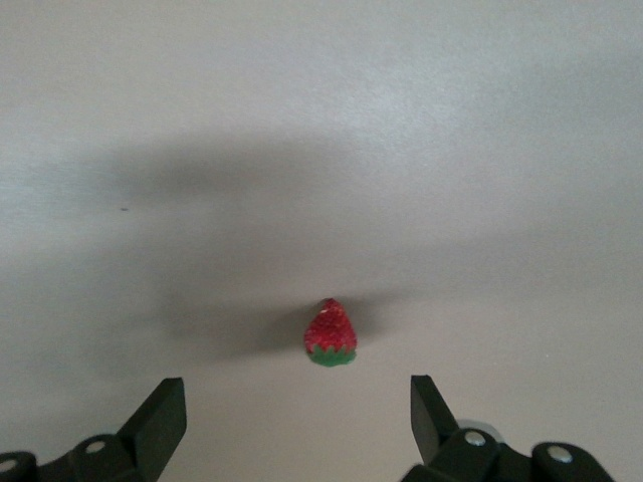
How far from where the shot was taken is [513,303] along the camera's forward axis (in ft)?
0.80

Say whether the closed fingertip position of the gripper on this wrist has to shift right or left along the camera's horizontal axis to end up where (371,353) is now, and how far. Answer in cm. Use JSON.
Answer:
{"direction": "right", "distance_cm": 4.1}

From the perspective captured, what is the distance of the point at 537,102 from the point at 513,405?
0.20 m

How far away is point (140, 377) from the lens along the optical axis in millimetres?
246

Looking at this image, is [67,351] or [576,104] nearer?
[576,104]

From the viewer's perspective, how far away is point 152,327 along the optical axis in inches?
9.33

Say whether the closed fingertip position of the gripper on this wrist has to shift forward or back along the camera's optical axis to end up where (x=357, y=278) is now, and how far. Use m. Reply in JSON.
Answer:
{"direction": "forward", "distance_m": 0.071}

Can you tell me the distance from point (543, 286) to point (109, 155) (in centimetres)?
26.7

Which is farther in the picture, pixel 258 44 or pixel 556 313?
pixel 556 313

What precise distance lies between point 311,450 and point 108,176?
0.715 ft

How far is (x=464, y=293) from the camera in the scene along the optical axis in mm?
240

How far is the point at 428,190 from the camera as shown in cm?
22.2

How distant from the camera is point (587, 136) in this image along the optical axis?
0.716 ft

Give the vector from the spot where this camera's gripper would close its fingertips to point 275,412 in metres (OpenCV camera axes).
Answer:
(-0.021, 0.053, 0.093)

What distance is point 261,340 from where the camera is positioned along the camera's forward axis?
243 mm

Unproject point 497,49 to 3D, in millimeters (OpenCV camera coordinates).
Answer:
(92, -102, 205)

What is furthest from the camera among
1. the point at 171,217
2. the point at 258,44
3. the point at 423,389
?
the point at 171,217

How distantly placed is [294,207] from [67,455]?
151 millimetres

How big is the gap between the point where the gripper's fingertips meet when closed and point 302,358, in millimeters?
85

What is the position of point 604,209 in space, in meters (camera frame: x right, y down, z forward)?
(0.168, -0.020, 0.230)

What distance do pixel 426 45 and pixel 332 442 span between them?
25.3 cm

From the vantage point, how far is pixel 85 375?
0.798 ft

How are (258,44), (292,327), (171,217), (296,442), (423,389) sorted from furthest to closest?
(296,442)
(292,327)
(171,217)
(258,44)
(423,389)

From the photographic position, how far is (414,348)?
0.816ft

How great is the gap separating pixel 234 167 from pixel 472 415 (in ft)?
0.74

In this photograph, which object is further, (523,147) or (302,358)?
(302,358)

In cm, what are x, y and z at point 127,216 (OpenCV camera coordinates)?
(-11.1, -1.5, 21.8)
